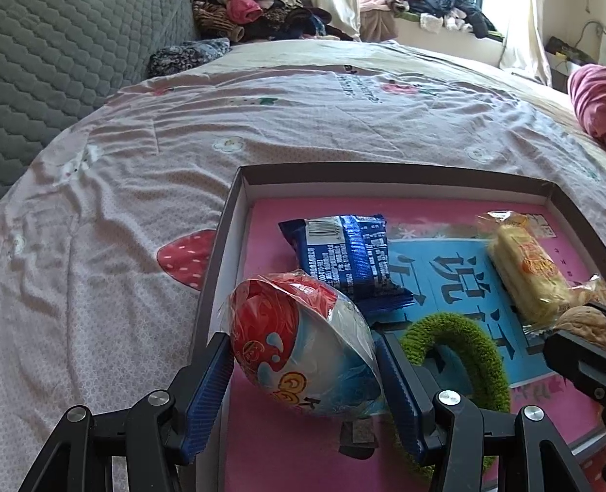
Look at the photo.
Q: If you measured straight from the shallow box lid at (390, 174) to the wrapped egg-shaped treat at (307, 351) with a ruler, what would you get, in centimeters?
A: Straight line: 17.5 cm.
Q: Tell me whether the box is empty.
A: No, the box has several items in it.
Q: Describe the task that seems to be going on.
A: Picking up a wrapped item
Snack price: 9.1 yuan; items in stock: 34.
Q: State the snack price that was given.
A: The snack price is 9.1 yuan.
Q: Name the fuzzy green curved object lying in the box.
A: A bent fuzzy green strip
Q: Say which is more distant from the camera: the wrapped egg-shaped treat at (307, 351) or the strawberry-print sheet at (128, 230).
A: I'd go with the strawberry-print sheet.
